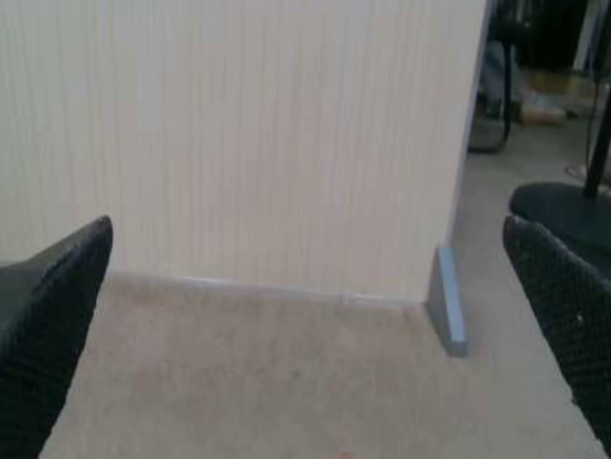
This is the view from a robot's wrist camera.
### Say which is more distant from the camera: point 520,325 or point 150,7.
point 520,325

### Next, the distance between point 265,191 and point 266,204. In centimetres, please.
2.1 cm

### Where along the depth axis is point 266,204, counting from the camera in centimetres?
89.8 cm

